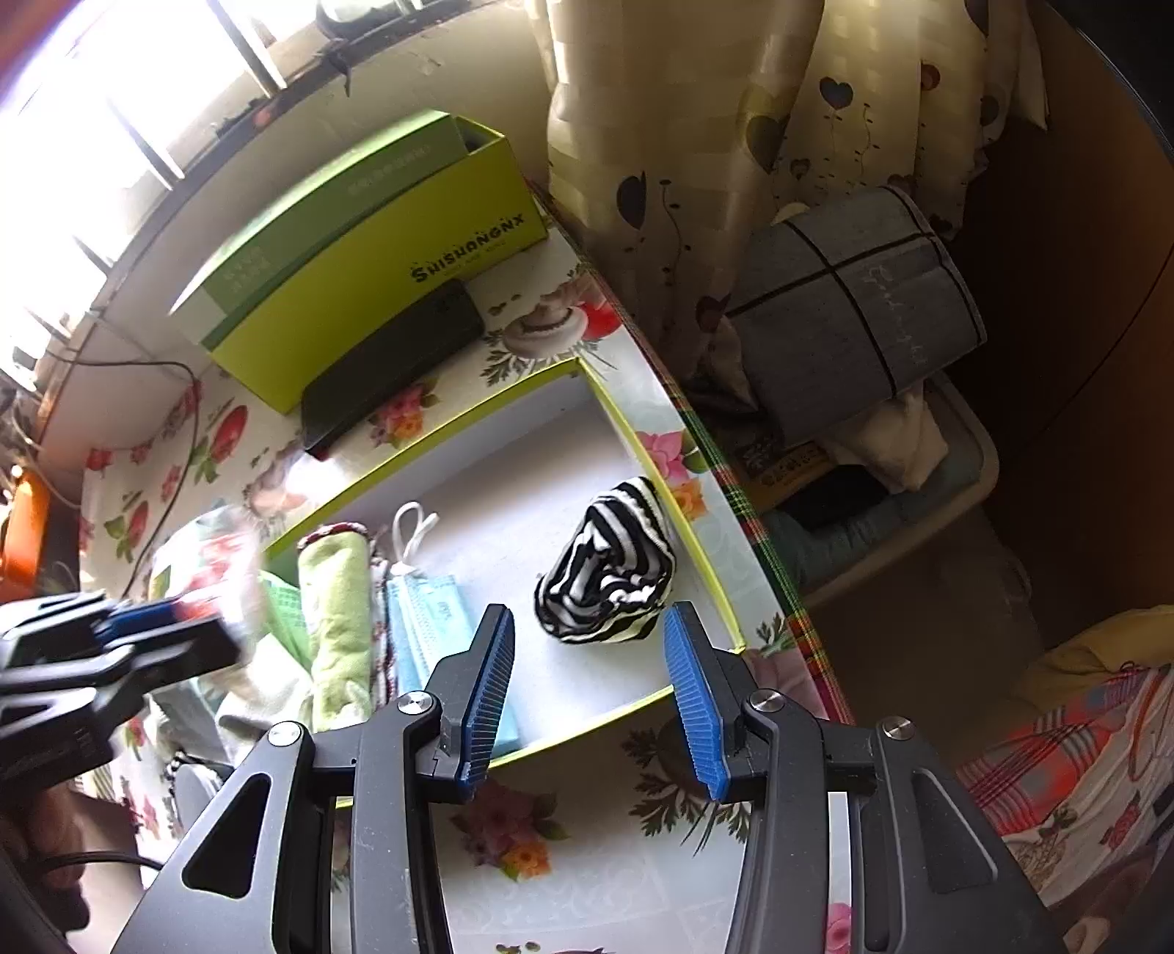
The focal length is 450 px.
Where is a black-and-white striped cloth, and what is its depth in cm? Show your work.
Pixel: (605, 591)
Edges: (571, 641), (660, 507)
Apparent size = √((660 - 571)² + (641 - 507)²) = 161 px
Real size ≈ 6.5 cm
Depth = focal length × real size / apparent size = 450 × 6.5 / 161 = 18.2 cm
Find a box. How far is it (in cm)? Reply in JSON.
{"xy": [462, 220], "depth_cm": 27.2}
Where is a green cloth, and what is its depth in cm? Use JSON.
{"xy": [332, 564], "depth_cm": 19.6}
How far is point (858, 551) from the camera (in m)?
0.46
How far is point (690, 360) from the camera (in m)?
0.40
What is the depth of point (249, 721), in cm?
15.4
